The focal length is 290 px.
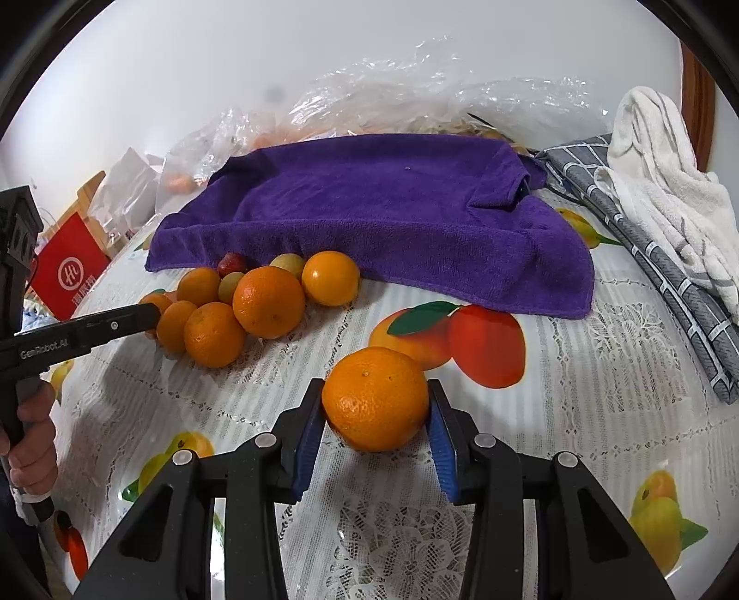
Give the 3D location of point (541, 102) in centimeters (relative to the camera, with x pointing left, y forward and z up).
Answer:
(-18.5, 21.0, 23.7)

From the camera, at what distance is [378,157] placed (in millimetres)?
301

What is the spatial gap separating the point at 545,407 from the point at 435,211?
16.6 centimetres

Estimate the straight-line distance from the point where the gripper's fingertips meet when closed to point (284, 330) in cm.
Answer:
6.1

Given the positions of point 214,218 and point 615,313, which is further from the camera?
point 214,218

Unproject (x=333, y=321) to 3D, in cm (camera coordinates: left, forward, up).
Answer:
(2.4, 16.3, -0.4)

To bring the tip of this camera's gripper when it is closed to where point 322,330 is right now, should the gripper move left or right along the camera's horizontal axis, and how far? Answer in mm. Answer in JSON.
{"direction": "left", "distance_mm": 31}

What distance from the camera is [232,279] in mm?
171

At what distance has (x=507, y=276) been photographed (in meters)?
0.142

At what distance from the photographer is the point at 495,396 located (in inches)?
4.76

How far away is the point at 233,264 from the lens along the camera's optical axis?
0.608ft

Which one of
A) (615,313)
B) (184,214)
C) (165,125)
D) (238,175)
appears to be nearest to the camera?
(615,313)

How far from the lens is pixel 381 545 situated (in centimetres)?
8.5

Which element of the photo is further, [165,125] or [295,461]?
[165,125]

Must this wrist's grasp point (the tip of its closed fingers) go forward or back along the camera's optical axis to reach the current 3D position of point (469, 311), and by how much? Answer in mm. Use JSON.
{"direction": "forward", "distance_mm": 25}

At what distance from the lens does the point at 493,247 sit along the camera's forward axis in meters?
0.140

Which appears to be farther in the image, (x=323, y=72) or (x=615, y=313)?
(x=323, y=72)

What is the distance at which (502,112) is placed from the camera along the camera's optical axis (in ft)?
0.797

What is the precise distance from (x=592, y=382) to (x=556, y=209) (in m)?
0.178

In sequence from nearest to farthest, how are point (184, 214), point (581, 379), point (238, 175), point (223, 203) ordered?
point (581, 379) < point (184, 214) < point (223, 203) < point (238, 175)

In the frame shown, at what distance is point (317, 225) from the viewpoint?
0.168 metres

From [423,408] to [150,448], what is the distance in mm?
160

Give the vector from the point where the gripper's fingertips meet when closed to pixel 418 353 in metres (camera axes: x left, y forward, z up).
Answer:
(-0.021, 0.013, 0.017)

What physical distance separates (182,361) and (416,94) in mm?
388

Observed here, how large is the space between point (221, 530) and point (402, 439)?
98 millimetres

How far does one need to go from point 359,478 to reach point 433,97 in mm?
393

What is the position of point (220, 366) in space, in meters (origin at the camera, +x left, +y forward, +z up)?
(0.089, 0.144, -0.030)
